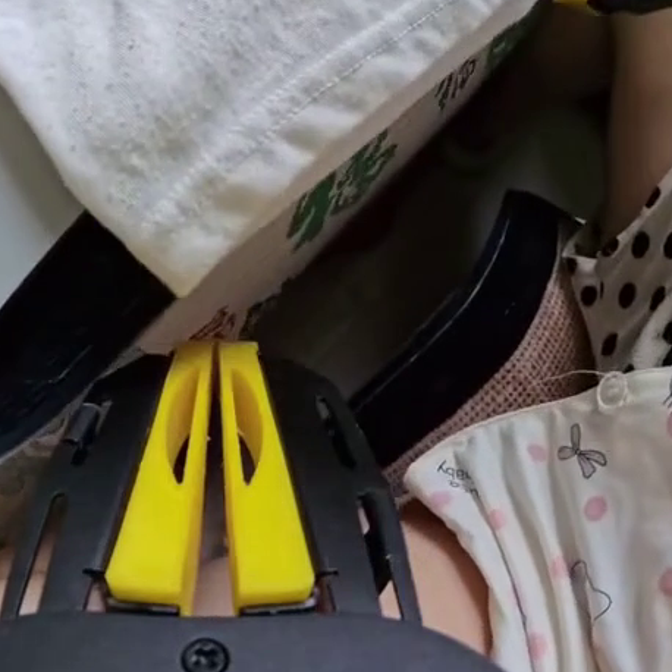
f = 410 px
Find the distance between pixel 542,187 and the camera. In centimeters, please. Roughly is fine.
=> 67
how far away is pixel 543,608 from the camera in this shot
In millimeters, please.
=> 182
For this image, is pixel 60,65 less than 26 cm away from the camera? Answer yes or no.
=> Yes
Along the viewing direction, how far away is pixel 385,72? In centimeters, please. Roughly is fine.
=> 14
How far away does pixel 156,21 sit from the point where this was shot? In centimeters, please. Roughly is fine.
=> 11
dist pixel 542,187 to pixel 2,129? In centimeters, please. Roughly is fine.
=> 76
